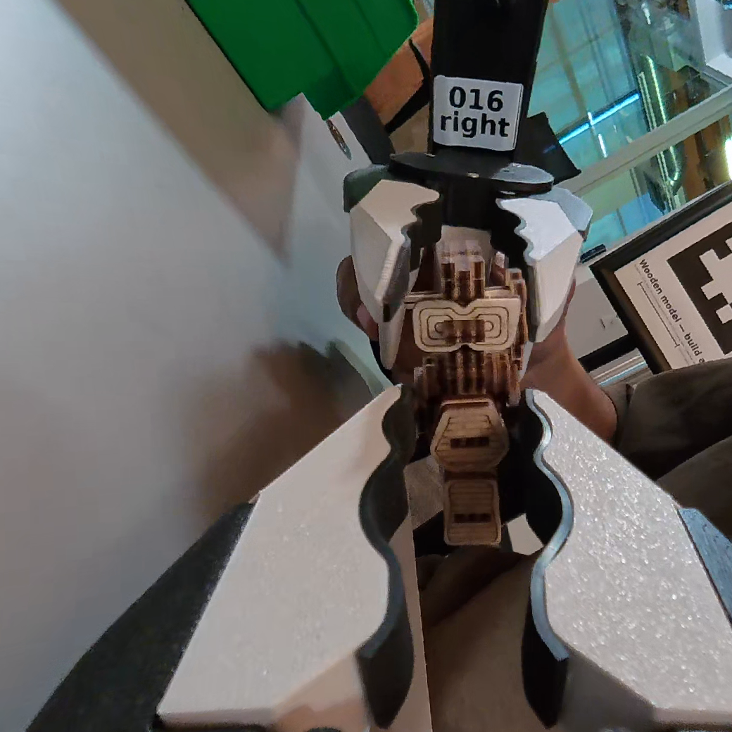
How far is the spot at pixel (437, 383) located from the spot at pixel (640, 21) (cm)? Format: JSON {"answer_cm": 606.3}
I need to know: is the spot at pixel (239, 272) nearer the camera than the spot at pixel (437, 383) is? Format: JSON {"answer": false}
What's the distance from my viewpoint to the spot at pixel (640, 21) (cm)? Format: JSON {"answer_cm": 489.5}
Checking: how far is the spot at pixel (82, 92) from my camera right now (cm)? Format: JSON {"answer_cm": 21.4}
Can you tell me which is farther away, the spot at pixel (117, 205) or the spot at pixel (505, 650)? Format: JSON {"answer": "spot at pixel (505, 650)"}
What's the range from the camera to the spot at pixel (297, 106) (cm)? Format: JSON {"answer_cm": 45.3}
